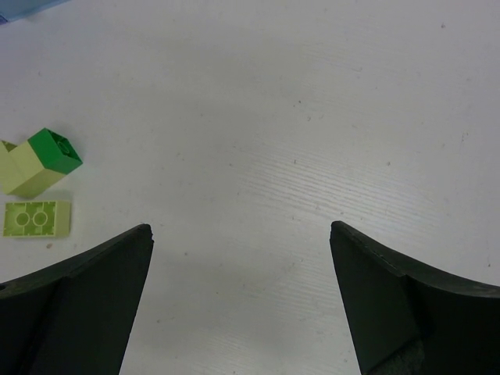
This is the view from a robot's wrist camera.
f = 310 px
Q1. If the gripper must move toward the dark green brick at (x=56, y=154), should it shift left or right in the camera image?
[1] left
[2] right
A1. 1

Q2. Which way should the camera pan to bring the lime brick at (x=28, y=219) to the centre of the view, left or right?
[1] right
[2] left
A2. 2

